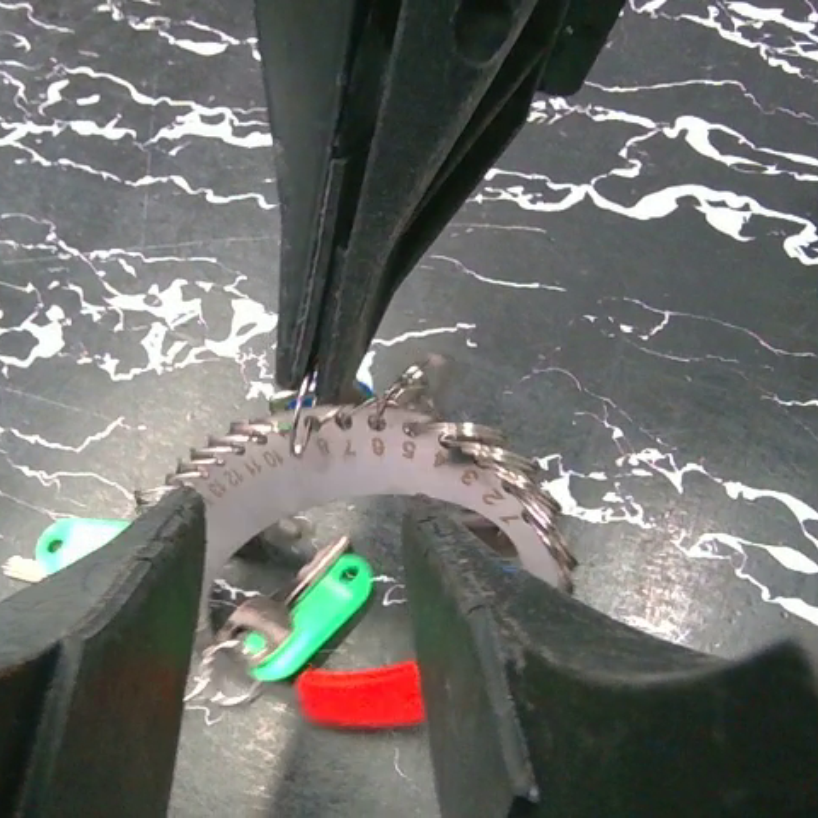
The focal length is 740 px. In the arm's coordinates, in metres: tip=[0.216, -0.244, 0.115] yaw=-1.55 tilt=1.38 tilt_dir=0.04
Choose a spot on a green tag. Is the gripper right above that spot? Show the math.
Green tag: pixel (338, 595)
Where the gripper would land: (329, 608)
Offset right in the picture ≈ 0.003 m
Offset up in the picture ≈ 0.004 m
Picture right, in the arm's axes = (cos(yaw), sin(yaw)) = (cos(-1.55), sin(-1.55)) = (0.021, -1.000)
Picture up, in the arm's axes = (-sin(yaw), cos(yaw)) = (1.000, 0.021)
Move = offset right · picture right + offset up · picture up = 0.003 · (0.021, -1.000) + 0.004 · (1.000, 0.021) = (0.004, -0.003) m
Target = tip + move = (0.216, -0.244) + (0.004, -0.003) = (0.220, -0.247) m
Distance to move = √(0.004² + (-0.003)²) = 0.005 m
Lined up (within 0.02 m)? 0.005 < 0.02, so yes
